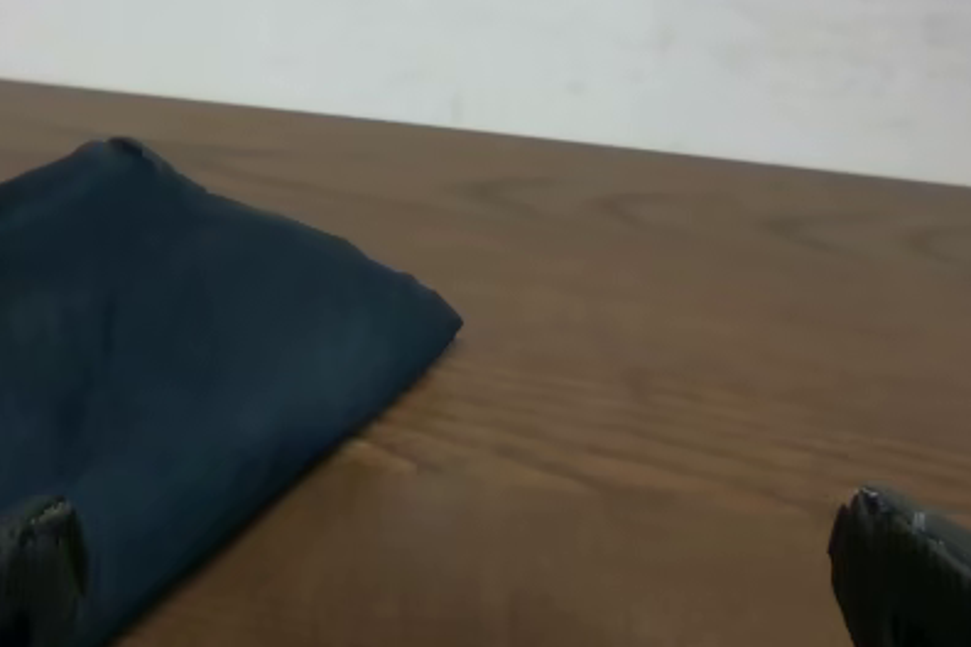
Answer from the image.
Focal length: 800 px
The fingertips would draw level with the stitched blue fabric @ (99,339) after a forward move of 0.190m.
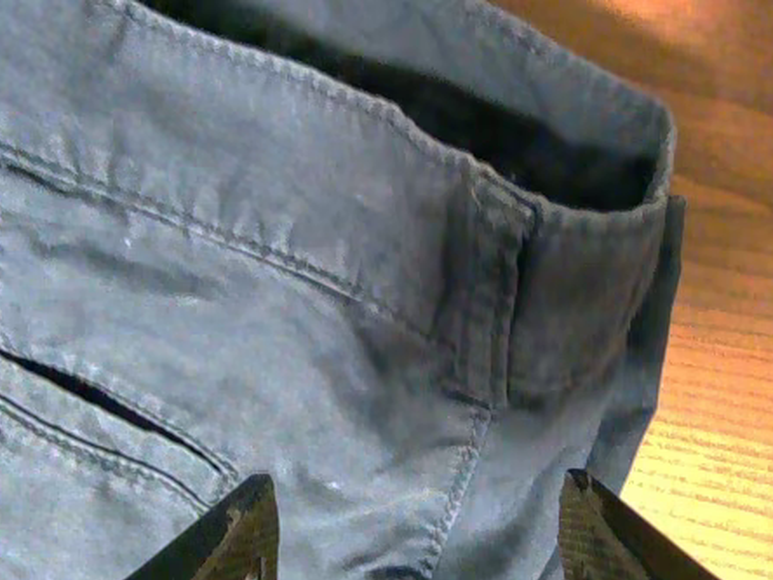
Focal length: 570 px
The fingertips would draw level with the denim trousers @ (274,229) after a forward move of 0.053m.
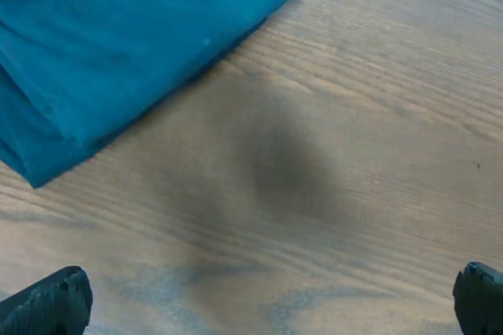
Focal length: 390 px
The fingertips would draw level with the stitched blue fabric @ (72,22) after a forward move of 0.238m.
